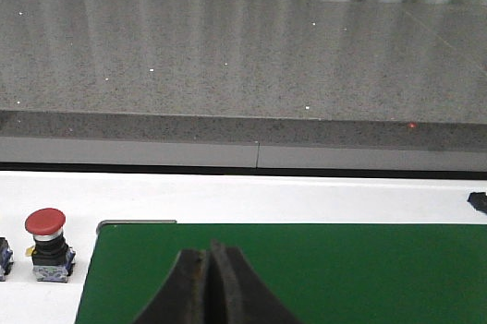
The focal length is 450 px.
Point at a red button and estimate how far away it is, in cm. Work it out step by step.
Pixel: (44, 222)
Opposite edges: (26, 221), (65, 221)
Size in the image = 65 − 26 = 39 px
Physical size ≈ 3.7 cm
Depth = focal length × physical size ÷ size in the image = 450 × 3.7 ÷ 39 = 42.7 cm
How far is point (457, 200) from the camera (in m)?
0.610
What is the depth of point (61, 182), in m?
0.634
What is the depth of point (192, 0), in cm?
108.6
